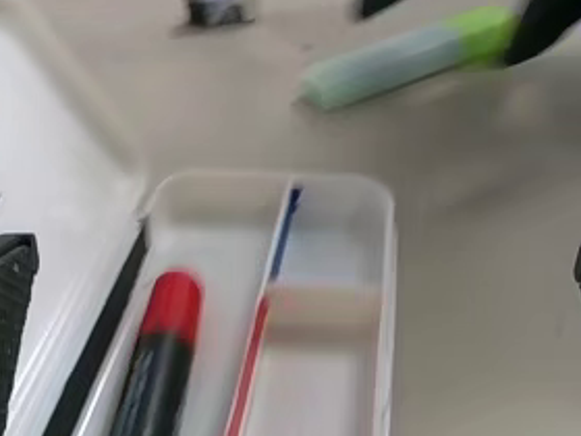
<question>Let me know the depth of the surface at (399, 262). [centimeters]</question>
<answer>27.2 centimeters.</answer>
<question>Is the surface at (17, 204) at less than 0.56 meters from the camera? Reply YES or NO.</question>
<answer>YES.</answer>
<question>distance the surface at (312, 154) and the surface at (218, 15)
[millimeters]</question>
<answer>141 millimeters.</answer>
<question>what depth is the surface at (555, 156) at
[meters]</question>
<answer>0.322 meters.</answer>
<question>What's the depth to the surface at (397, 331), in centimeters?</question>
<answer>24.7 centimeters.</answer>
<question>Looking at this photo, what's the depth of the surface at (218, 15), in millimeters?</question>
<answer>437 millimeters.</answer>
